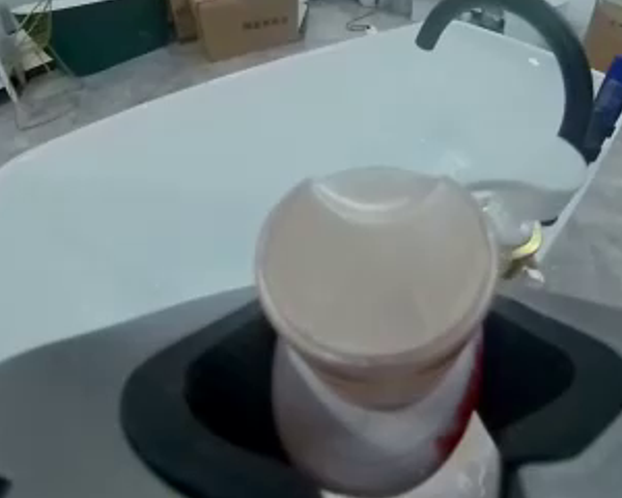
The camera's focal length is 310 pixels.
Tell me the distance from the viewpoint to the bathtub at (129, 210). Answer: Roughly 74.0 cm from the viewpoint.
Looking at this photo, would you say the surface at (320, 148) is nearer to the camera than the surface at (301, 69)? True or false? Answer: False.
How far away from the viewer does the surface at (289, 164) sit? Answer: Depth: 91.4 cm.
